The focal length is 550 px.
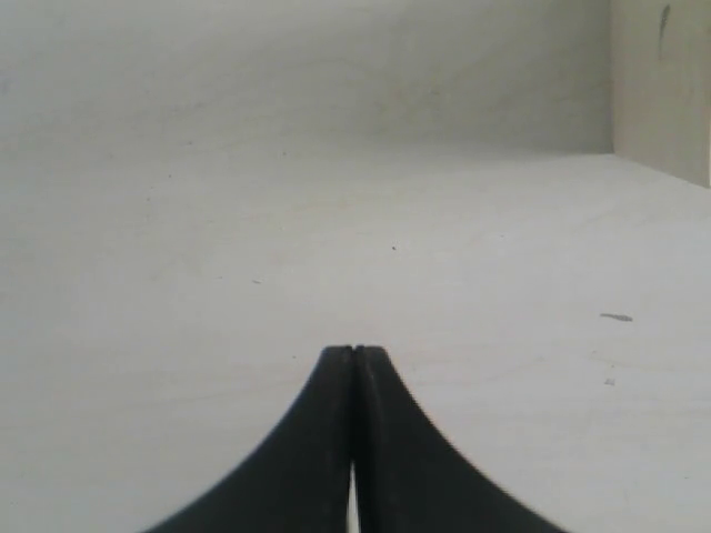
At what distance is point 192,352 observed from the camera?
274 millimetres

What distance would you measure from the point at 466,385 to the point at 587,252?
83 millimetres

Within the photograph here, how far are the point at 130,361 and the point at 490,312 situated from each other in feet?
0.59

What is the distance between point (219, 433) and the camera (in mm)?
286

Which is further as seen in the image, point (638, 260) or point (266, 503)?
point (638, 260)

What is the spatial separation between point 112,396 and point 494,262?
0.675 ft

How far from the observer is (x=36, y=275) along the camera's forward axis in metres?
0.27

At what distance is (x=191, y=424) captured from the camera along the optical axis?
0.29 metres

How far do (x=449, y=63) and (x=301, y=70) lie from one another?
6.1cm

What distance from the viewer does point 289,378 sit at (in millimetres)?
272

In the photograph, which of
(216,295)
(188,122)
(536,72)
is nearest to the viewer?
(536,72)

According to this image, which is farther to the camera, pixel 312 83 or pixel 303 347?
pixel 303 347

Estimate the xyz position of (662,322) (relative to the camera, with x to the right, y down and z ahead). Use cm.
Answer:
(13.6, 3.5, 24.3)

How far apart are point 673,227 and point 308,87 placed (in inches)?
6.47

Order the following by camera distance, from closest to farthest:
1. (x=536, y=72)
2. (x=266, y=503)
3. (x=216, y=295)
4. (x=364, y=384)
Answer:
(x=266, y=503) → (x=364, y=384) → (x=536, y=72) → (x=216, y=295)

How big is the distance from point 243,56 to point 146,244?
100mm

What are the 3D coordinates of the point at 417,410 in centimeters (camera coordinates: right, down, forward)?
(1.0, 2.7, 8.9)

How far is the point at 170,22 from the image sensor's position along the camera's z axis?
0.23m

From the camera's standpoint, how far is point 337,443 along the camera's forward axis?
0.259 ft

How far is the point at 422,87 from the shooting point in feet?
0.75

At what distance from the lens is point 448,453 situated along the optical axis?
77 mm

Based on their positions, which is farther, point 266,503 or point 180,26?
point 180,26

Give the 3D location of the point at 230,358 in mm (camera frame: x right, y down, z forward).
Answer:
(-61, 58, 272)
